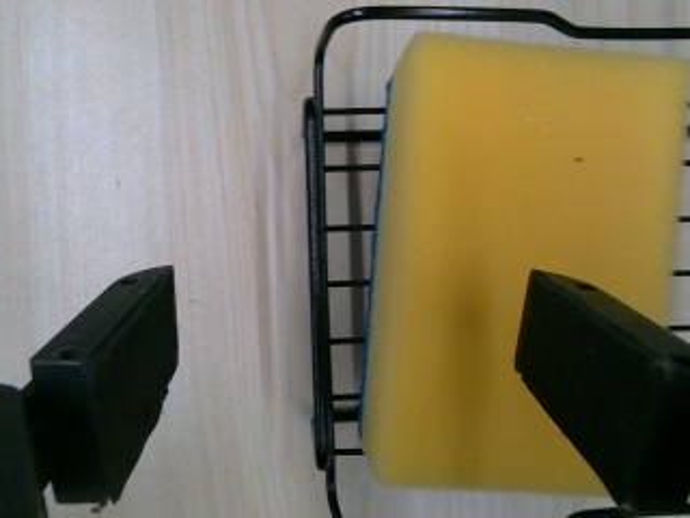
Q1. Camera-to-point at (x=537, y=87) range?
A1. 11.6 centimeters.

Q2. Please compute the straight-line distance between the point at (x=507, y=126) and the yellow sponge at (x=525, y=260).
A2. 3.2 centimeters.

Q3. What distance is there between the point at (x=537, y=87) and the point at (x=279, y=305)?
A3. 11.1 centimeters.

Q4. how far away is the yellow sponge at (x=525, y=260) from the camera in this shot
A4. 11.8 centimeters.

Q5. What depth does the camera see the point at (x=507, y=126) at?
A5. 11.5 centimeters.

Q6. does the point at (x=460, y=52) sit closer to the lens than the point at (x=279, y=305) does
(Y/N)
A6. Y.

